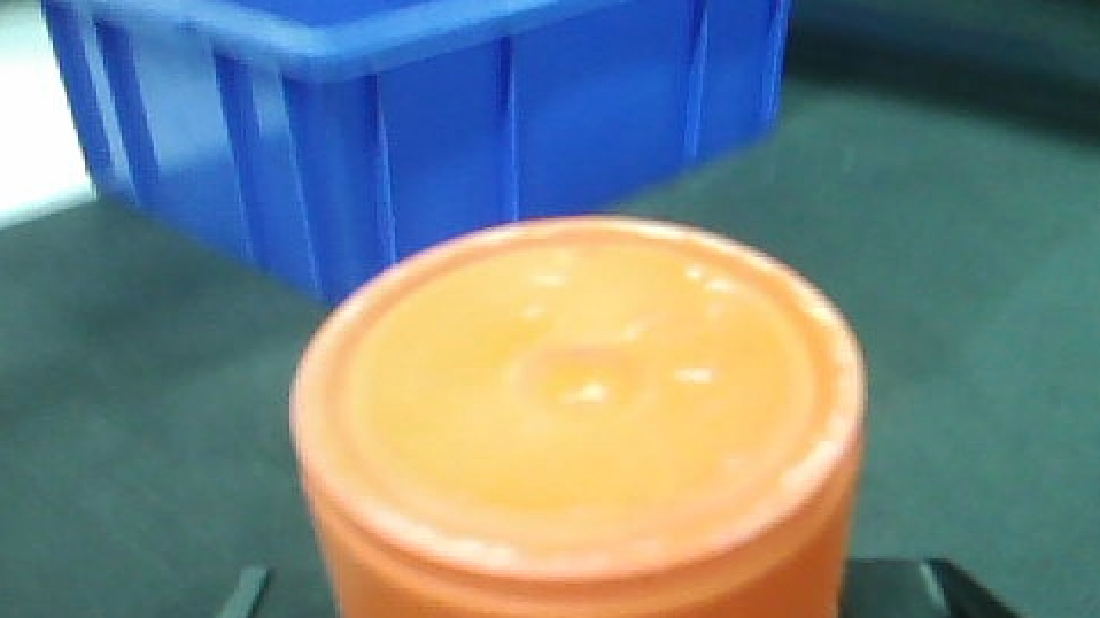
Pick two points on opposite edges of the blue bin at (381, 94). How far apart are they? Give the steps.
True span ≈ 53.3 cm
Edge pixels: (78, 133), (782, 43)
Span in the image = √((782 − 78)² + (133 − 43)²) = 710 px
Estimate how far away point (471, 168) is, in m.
0.71
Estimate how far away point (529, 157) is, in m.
0.75
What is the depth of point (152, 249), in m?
0.80
